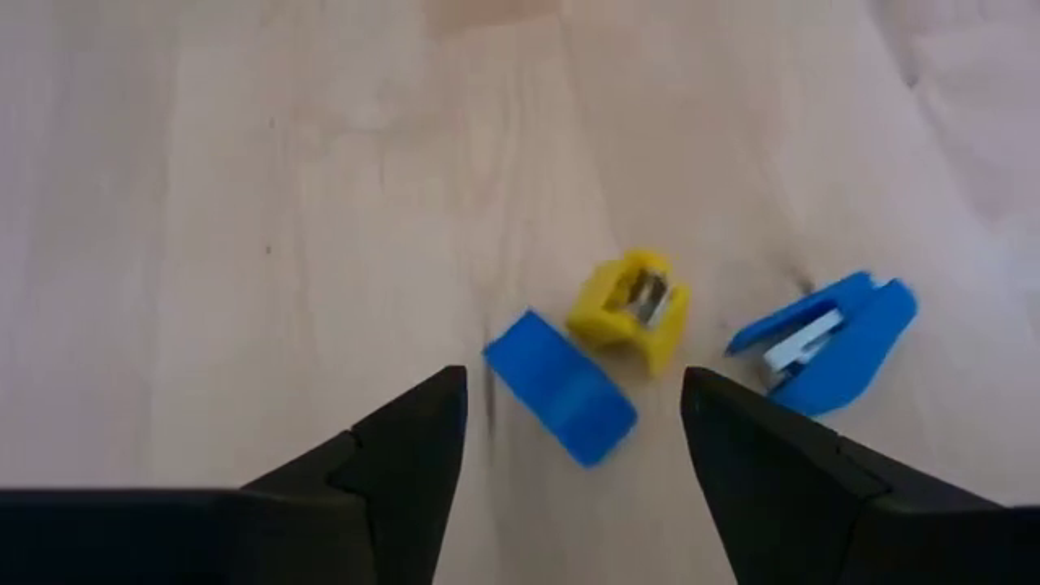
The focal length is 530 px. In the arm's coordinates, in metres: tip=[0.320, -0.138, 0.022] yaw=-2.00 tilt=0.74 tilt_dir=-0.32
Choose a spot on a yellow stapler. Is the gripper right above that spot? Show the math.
Yellow stapler: at (628, 306)
Spot straight below the gripper: (574, 399)
Offset right in the picture ≈ 0.013 m
Offset up in the picture ≈ 0.022 m
Picture right, in the arm's axes = (cos(yaw), sin(yaw)) = (cos(-2.00), sin(-2.00)) = (-0.416, -0.909)
Picture up, in the arm's axes = (-sin(yaw), cos(yaw)) = (0.909, -0.416)
Move = offset right * picture right + offset up * picture up = 0.013 * (-0.416, -0.909) + 0.022 * (0.909, -0.416) = (0.015, -0.021) m
New position = tip + move = (0.320, -0.138) + (0.015, -0.021) = (0.335, -0.159) m
Distance to move = sqrt(0.015^2 + (-0.021)^2) = 0.026 m
Lined up (within 0.02 m)? 0.026 >= 0.02, so no
